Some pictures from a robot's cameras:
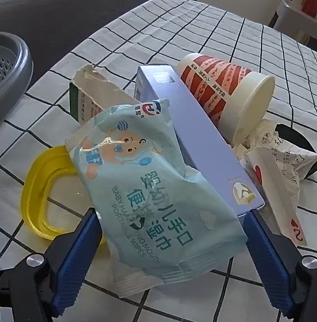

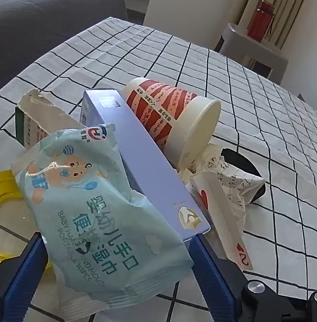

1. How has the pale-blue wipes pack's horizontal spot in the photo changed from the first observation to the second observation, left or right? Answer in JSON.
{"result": "left"}
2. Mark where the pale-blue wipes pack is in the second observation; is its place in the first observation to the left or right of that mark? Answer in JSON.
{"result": "right"}
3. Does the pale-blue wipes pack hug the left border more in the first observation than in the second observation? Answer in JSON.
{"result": "no"}
